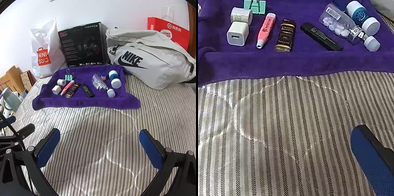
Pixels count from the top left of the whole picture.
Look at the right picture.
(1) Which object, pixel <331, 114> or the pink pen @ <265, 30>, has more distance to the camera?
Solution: pink pen @ <265, 30>
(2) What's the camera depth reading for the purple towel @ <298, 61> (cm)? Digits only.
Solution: 25.7
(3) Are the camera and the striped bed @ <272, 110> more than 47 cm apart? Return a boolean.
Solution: False
